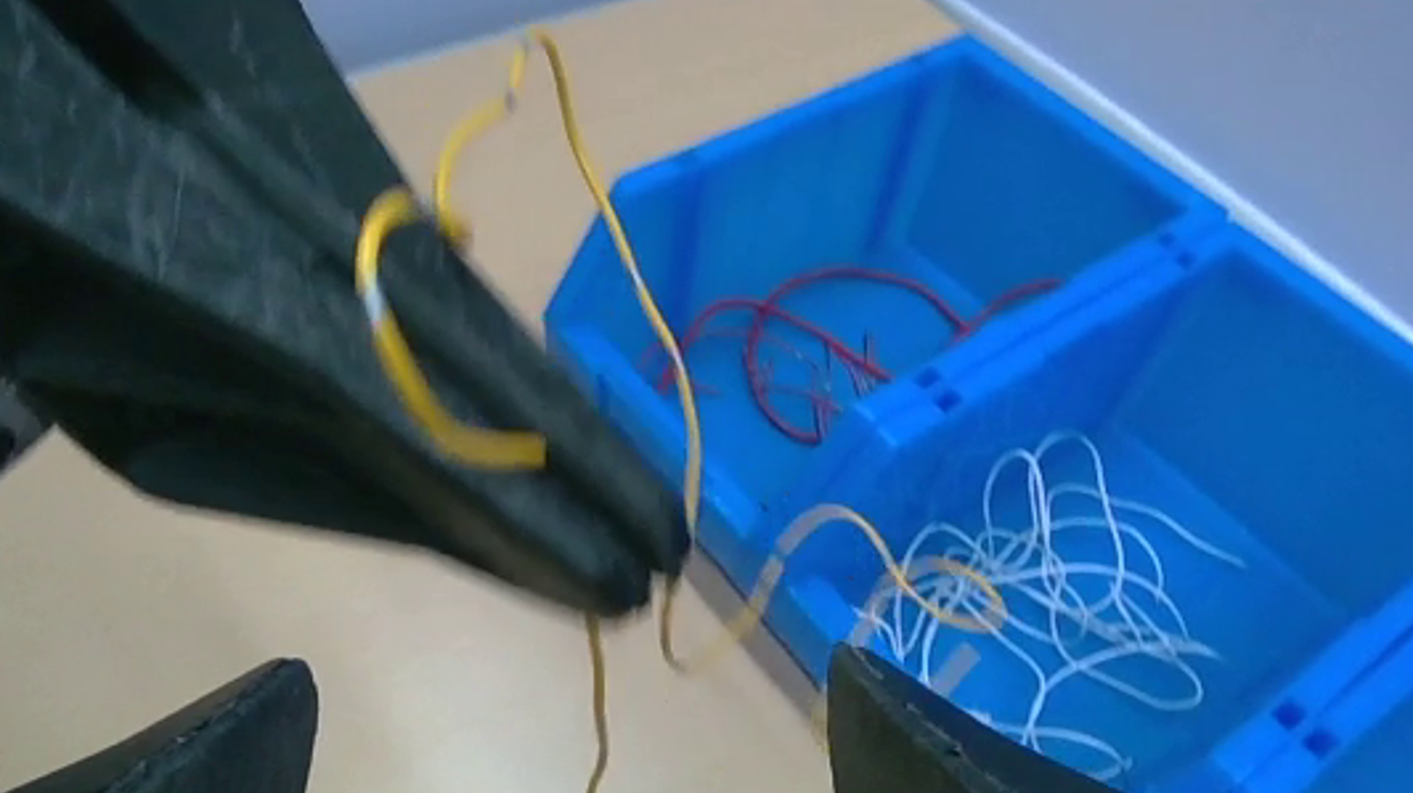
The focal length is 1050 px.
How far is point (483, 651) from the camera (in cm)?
42.4
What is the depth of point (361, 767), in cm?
39.5
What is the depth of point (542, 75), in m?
0.639
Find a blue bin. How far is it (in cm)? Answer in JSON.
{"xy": [1249, 407], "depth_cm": 43.6}
